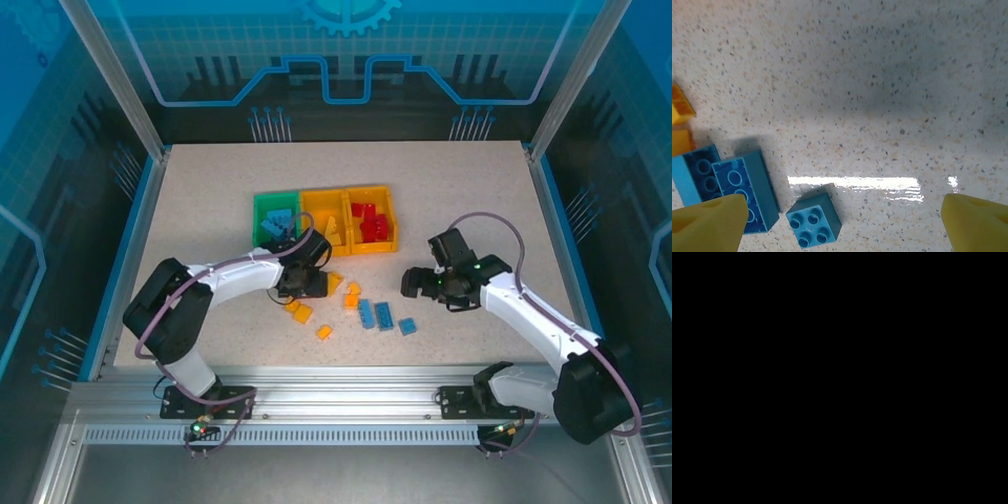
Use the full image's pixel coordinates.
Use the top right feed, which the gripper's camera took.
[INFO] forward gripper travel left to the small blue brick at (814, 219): 40 millimeters
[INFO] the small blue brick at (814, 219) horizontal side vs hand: Left
